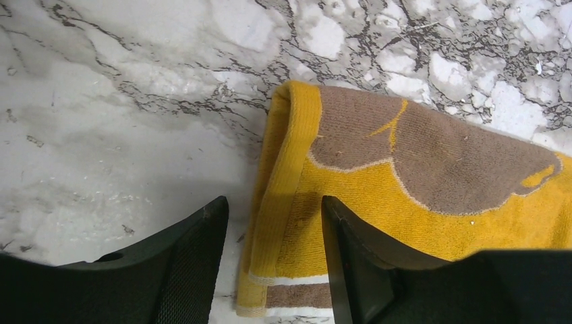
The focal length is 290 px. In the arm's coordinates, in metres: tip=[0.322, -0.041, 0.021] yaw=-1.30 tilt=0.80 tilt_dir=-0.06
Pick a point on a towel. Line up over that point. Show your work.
Towel: pixel (461, 189)
Going straight down, the gripper lands at: (274, 202)
Gap right in the image ≈ 0.128 m
Gap up in the image ≈ -0.001 m
Image right, in the arm's axes = (cos(yaw), sin(yaw)) = (cos(-1.30), sin(-1.30)) = (0.267, -0.964)
Image up, in the arm's axes = (-sin(yaw), cos(yaw)) = (0.964, 0.267)
Move = gap right · image right + gap up · image up = 0.128 · (0.267, -0.964) + (-0.001) · (0.964, 0.267) = (0.033, -0.124) m
Target = tip + move = (0.322, -0.041) + (0.033, -0.124) = (0.355, -0.165) m
Distance to move = √(0.033² + (-0.124)²) = 0.128 m
Lined up to begin with (within 0.02 m)? 0.128 ≥ 0.02, so no
